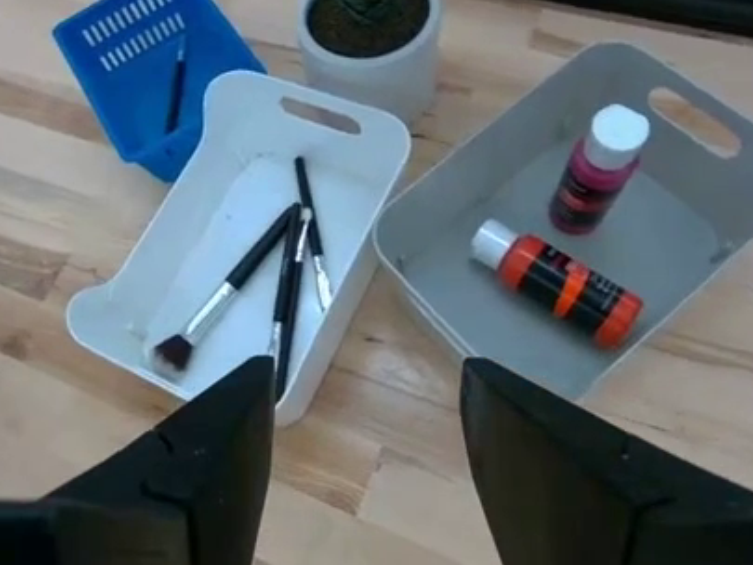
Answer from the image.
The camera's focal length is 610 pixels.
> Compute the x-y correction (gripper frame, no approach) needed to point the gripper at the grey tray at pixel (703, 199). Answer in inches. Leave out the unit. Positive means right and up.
(9.0, -1.1)
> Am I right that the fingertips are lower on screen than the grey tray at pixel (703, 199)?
Yes.
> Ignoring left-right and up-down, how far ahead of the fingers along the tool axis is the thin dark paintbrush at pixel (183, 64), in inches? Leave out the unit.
16.8
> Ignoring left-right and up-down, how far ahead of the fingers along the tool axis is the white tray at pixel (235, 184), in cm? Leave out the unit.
34.1
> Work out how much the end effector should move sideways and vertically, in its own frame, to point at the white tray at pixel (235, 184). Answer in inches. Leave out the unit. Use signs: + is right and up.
(-2.7, -1.4)
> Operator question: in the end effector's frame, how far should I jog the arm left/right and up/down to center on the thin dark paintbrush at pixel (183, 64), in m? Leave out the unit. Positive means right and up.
(-0.118, 0.047)
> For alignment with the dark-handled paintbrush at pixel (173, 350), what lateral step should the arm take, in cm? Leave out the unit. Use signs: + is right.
-10.0
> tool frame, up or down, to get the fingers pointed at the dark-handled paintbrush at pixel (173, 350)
down
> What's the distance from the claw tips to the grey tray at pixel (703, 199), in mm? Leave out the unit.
351
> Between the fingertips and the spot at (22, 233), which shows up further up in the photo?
The spot at (22, 233).
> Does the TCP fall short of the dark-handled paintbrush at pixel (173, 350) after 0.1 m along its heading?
Yes.
